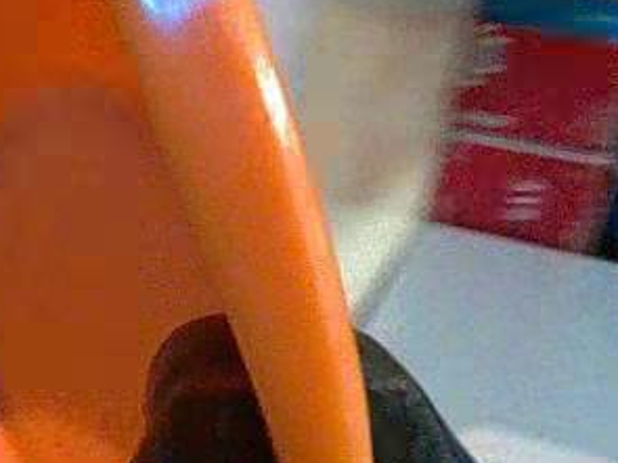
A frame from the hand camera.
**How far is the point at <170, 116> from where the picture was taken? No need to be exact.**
Approx. 0.06 m.

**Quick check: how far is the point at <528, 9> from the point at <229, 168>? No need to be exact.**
Approx. 0.91 m.

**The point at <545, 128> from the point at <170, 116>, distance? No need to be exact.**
Approx. 0.90 m.

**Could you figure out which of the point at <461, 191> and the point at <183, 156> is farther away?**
The point at <461, 191>.

